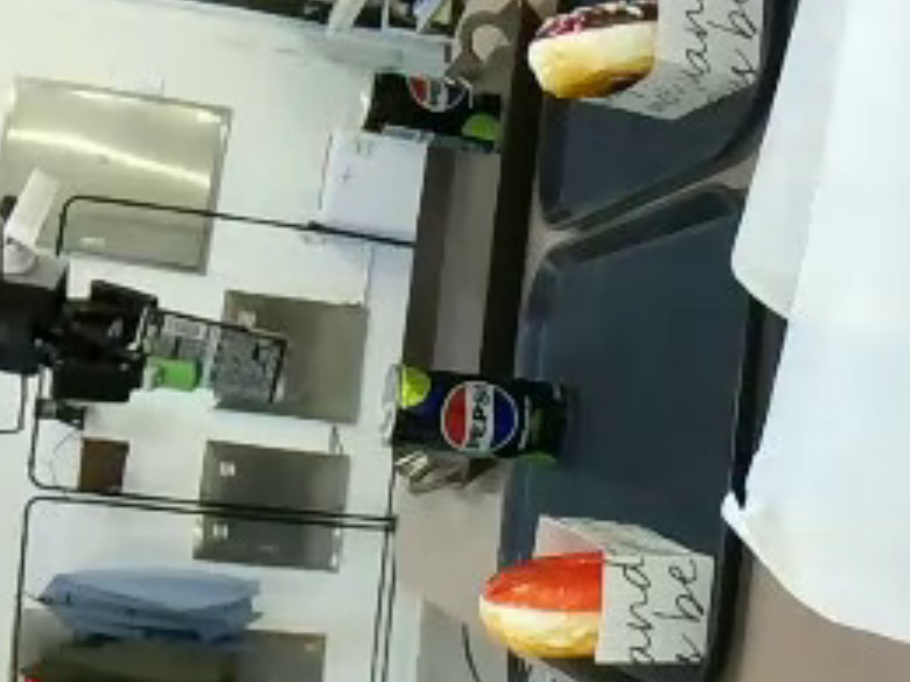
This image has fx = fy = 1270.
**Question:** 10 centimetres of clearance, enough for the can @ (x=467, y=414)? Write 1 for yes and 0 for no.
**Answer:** 1

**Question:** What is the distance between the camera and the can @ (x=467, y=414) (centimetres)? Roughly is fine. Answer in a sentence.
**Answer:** The distance from the camera to the can @ (x=467, y=414) is 77 centimetres.

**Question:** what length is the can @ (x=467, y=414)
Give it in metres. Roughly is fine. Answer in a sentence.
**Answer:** The longest measurement of the can @ (x=467, y=414) is around 0.11 metres.

